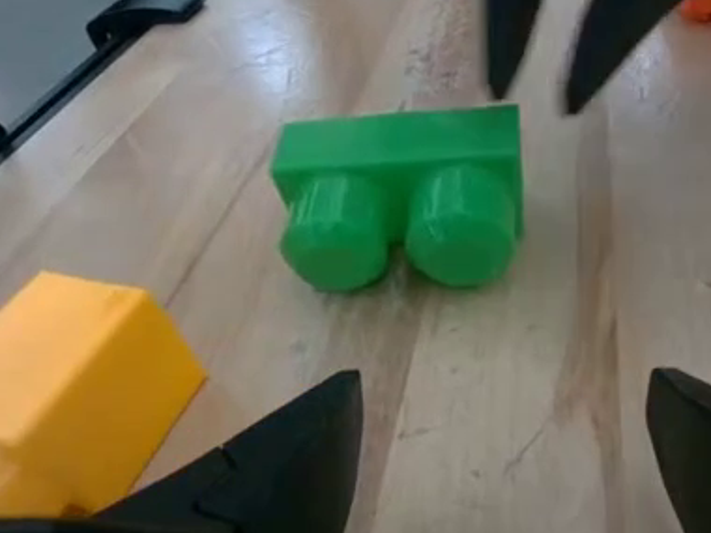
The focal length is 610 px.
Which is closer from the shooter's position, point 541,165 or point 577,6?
point 541,165

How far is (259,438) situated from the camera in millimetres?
78

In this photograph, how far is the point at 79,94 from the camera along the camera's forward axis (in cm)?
29.7

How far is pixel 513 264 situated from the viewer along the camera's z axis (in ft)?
0.517

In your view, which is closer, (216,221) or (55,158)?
(216,221)

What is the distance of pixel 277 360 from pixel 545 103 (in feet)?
0.435

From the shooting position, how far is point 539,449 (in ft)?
0.388

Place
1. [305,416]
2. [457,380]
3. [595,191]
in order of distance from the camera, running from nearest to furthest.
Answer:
[305,416] < [457,380] < [595,191]

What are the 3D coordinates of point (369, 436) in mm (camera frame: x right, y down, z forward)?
(3, 37, 131)

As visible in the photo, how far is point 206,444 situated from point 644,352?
0.329ft

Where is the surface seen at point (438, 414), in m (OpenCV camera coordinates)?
(0.018, 0.032, 0.130)

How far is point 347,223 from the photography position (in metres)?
0.145

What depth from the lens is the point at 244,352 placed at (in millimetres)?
157

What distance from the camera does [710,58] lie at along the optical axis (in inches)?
8.27

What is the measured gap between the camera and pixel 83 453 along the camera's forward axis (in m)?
0.125

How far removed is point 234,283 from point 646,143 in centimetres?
13.3

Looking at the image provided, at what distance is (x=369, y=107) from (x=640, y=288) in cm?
13.1

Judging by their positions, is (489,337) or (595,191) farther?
(595,191)

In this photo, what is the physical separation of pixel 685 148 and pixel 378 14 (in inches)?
6.89

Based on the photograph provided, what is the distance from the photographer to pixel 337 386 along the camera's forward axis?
0.098m

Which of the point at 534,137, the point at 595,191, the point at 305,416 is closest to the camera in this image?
the point at 305,416

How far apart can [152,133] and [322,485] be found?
0.204 m

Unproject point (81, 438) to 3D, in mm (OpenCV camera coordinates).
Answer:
(-52, 33, 124)
